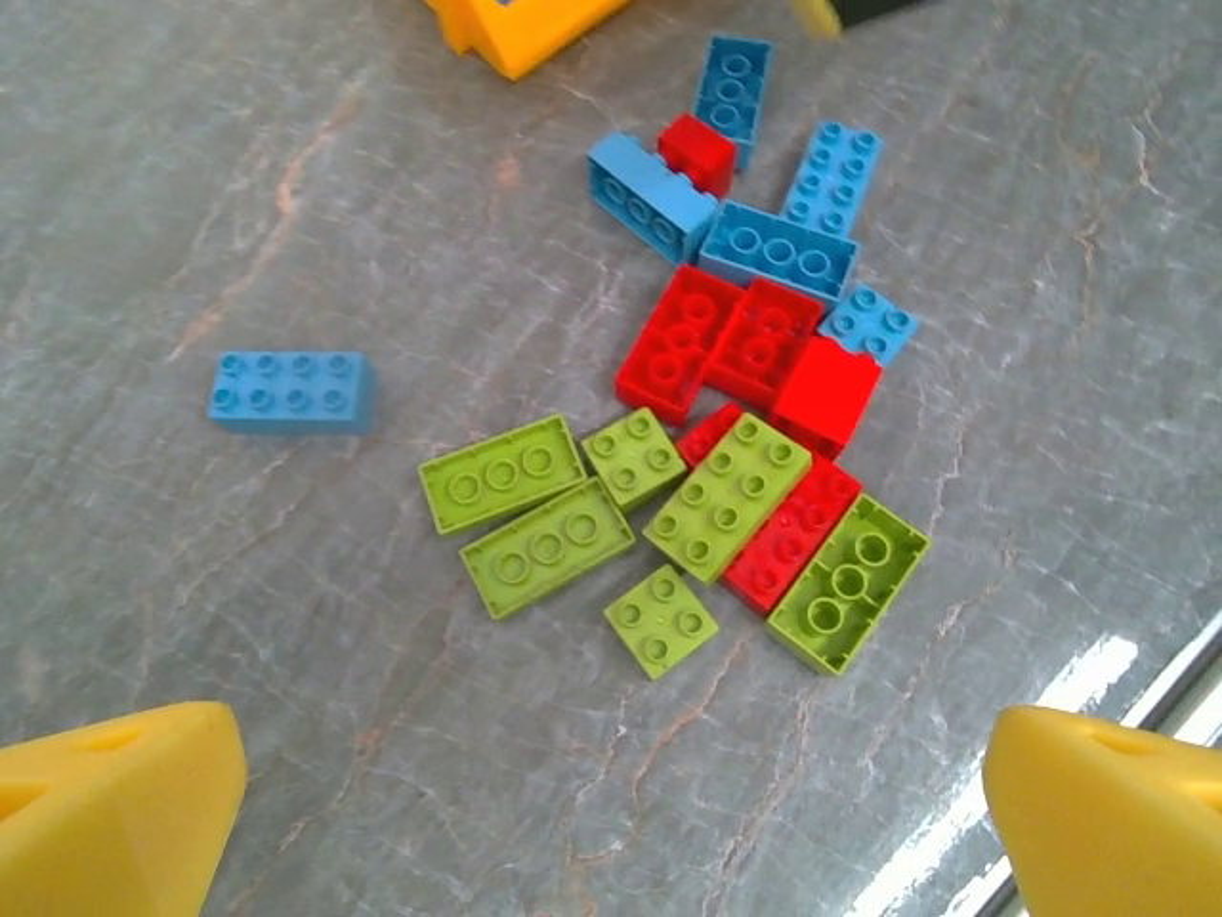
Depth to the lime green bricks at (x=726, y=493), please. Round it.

~0.28 m.

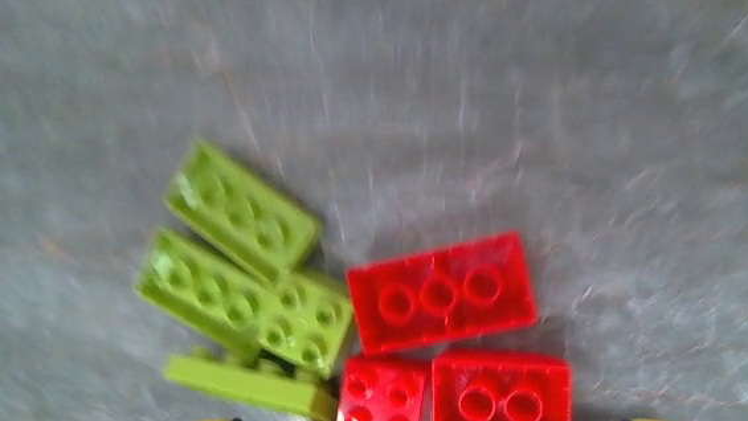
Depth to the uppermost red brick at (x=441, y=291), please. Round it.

~0.19 m.

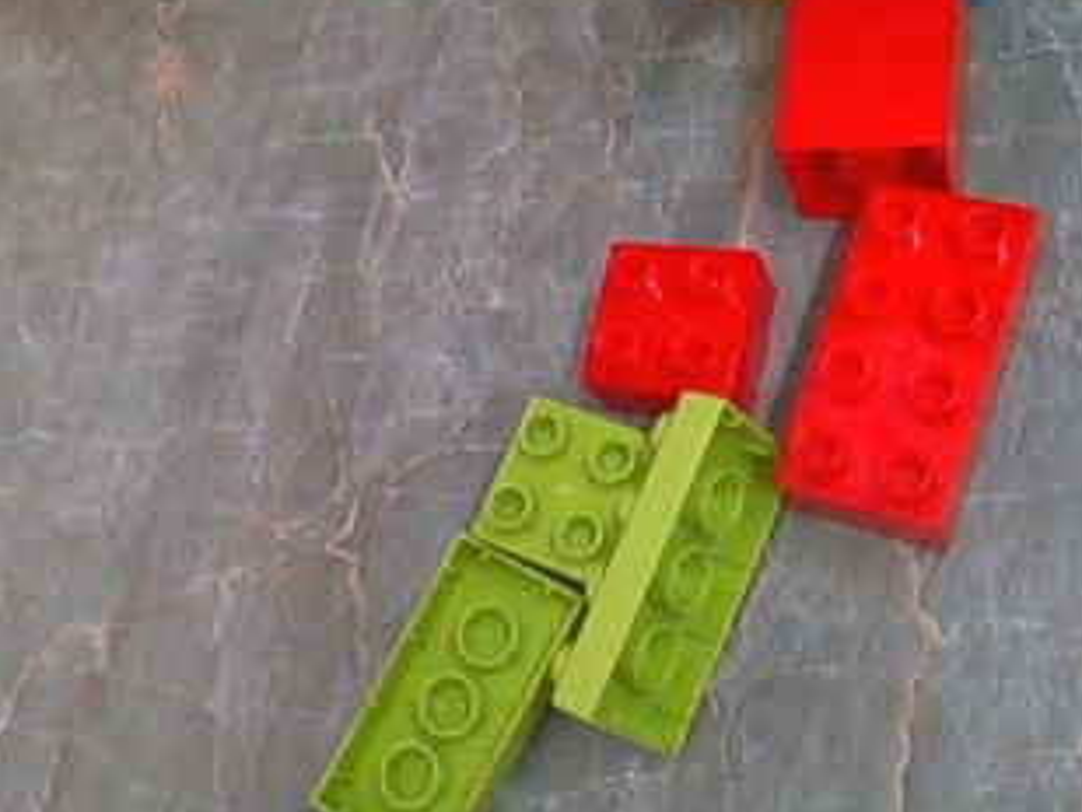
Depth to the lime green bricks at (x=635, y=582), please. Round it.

~0.25 m.

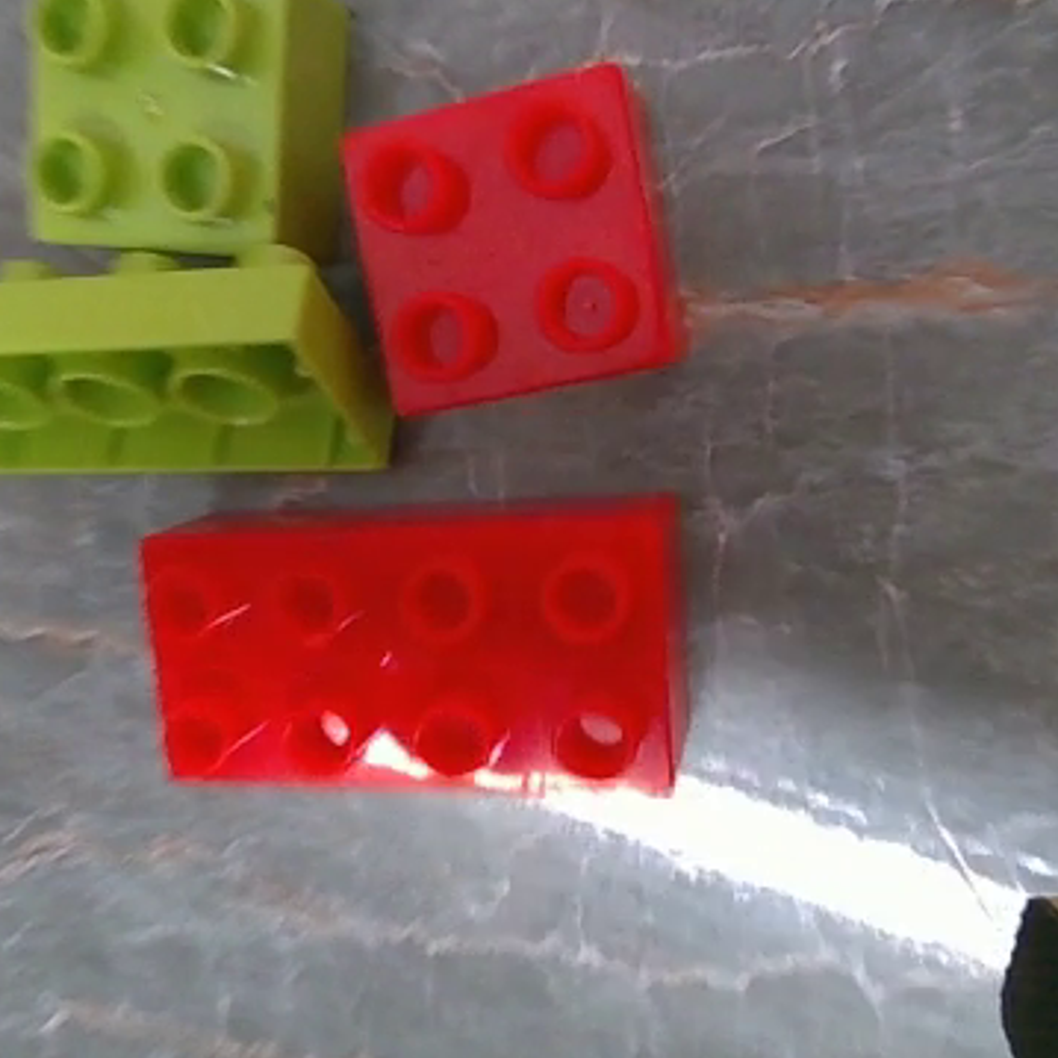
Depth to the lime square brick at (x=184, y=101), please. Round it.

~0.13 m.

